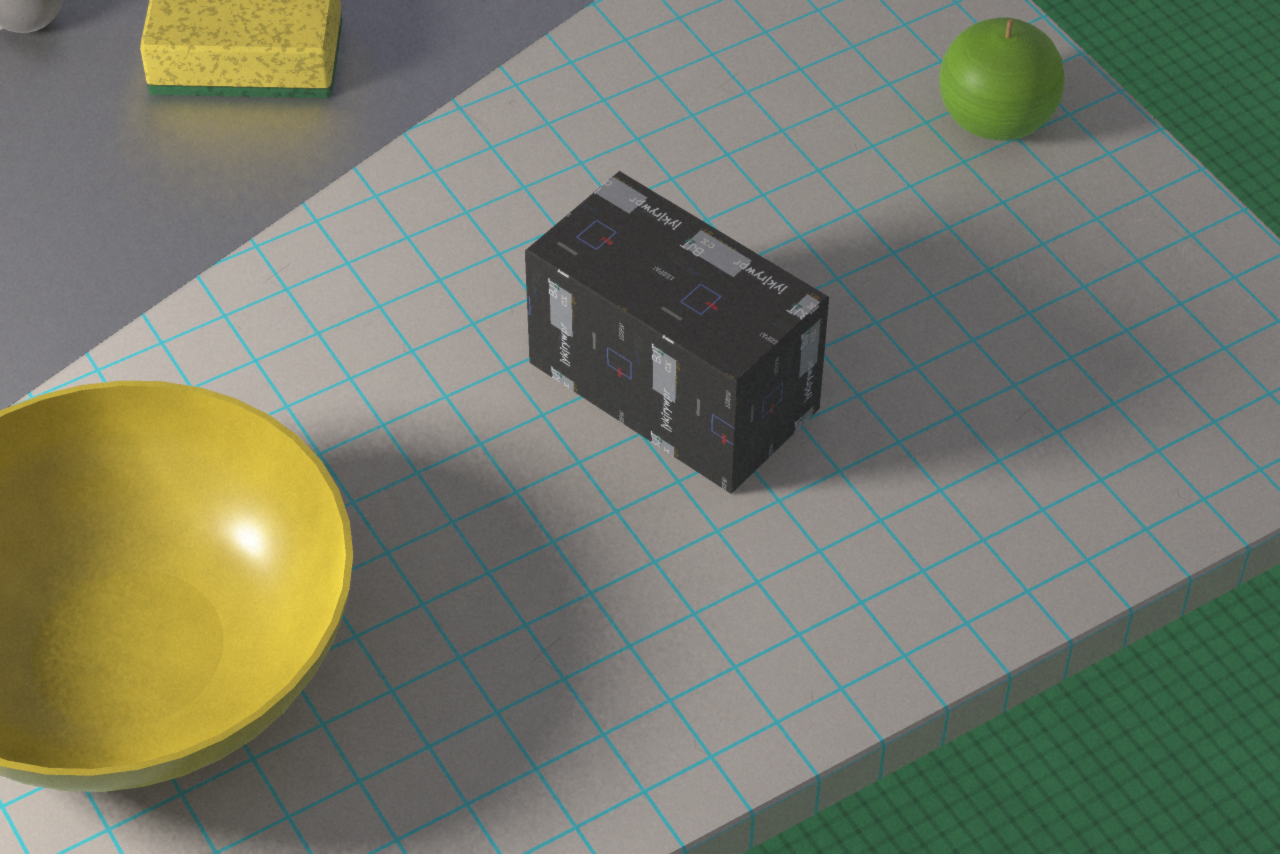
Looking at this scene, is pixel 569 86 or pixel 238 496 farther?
pixel 569 86

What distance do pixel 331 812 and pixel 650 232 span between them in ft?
0.957

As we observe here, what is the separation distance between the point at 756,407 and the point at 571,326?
0.094 meters

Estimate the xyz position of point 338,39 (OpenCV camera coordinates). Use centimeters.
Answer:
(-15.3, -19.7, 138.1)

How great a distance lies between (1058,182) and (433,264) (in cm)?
30.8

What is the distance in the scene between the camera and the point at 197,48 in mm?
1337

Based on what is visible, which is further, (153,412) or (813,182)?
(813,182)

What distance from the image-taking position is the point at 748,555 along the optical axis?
46.51 inches

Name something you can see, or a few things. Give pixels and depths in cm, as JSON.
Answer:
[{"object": "sponge", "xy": [241, 47], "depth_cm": 133.6}]

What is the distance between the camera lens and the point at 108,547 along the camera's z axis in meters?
1.175

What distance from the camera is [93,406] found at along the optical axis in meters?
1.165

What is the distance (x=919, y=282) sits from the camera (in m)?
1.284

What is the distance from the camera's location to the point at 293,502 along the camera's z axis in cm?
115.4

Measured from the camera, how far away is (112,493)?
1178 millimetres

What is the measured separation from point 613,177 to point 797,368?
12.2cm

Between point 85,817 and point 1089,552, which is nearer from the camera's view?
point 85,817

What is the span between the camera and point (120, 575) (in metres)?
1.168

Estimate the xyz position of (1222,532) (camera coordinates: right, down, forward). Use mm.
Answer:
(255, 46, 1190)
